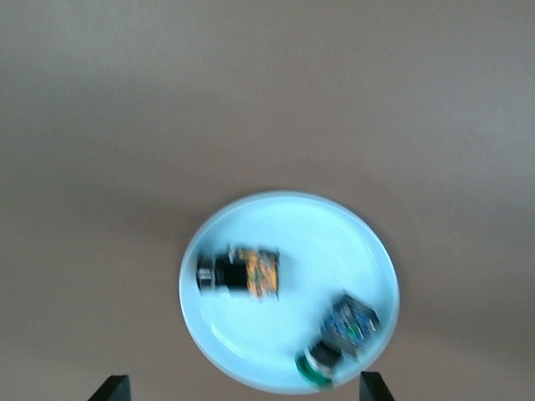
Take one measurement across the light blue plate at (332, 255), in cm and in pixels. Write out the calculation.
Real span ~ 18.5 cm
Opposite edges: (179, 293), (398, 293)
Span in pixels = 398 - 179 = 219 px
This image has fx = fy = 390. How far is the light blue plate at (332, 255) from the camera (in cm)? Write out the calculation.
Depth = focal length * real span / span in pixels = 390 * 18.5 / 219 = 32.9 cm
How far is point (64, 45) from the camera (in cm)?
29.8
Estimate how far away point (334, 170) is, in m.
0.309
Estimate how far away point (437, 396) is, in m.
0.363
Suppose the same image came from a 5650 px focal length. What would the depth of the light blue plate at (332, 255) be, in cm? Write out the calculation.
Depth = focal length * real span / span in pixels = 5650 * 18.5 / 219 = 477.3 cm
